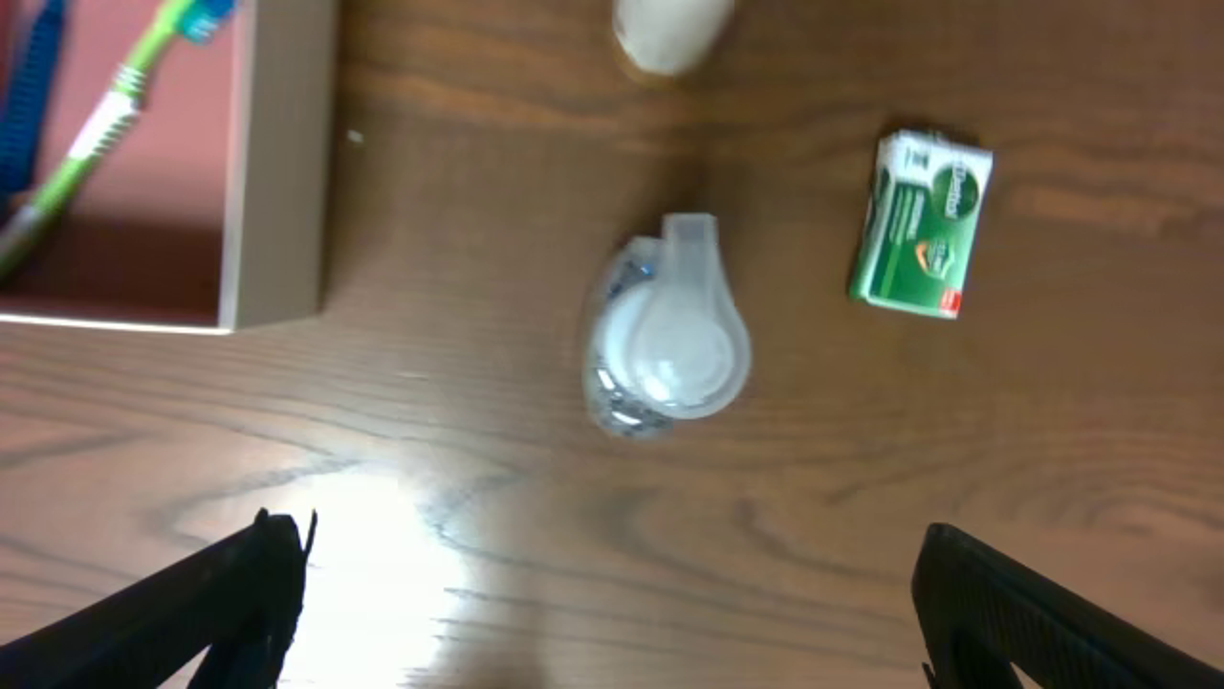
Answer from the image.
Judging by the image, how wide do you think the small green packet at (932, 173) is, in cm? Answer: 5.4 cm
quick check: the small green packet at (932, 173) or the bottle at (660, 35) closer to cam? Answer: the bottle
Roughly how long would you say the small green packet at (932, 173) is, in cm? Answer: 8.8 cm
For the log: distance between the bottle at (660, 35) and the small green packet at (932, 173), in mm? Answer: 158 mm
